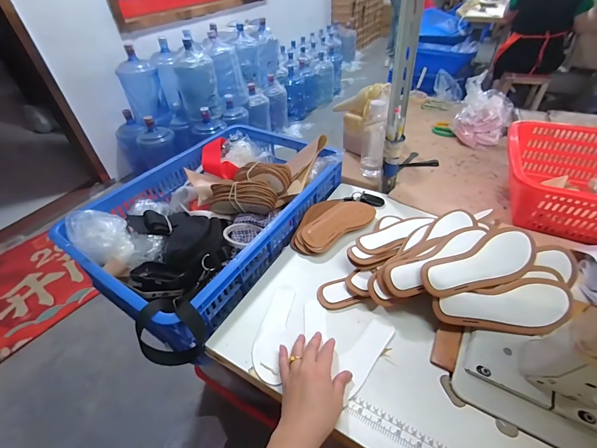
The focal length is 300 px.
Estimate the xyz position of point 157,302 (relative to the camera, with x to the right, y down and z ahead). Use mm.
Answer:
(-233, 129, 492)

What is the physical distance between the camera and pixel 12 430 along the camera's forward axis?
104.2 cm

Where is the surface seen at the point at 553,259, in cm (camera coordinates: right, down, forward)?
(39.1, 5.5, 45.7)

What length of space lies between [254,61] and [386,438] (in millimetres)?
2450

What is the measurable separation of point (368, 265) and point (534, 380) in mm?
270

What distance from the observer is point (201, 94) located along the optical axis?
195.5 centimetres

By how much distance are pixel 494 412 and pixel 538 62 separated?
2.48 meters

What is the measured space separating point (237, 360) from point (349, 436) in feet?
0.62

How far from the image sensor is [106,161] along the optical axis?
6.762 ft

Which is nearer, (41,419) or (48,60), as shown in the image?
(41,419)

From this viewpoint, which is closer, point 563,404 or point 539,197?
point 563,404

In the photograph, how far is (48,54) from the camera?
1608 millimetres

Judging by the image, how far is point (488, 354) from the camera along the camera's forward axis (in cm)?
42.5

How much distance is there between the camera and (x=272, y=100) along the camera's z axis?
2382mm

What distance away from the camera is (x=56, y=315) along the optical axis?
4.608 ft

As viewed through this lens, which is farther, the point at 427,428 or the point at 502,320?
the point at 502,320

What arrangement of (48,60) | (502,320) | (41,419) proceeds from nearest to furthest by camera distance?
(502,320) → (41,419) → (48,60)

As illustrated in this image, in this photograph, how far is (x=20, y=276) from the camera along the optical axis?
5.178 feet

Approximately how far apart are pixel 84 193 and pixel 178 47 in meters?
1.17

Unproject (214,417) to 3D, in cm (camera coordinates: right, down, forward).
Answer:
(-27.1, 62.0, 95.7)

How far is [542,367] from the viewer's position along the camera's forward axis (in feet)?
1.23

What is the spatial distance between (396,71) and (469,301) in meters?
0.47

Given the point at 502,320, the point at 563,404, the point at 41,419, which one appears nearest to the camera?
the point at 563,404
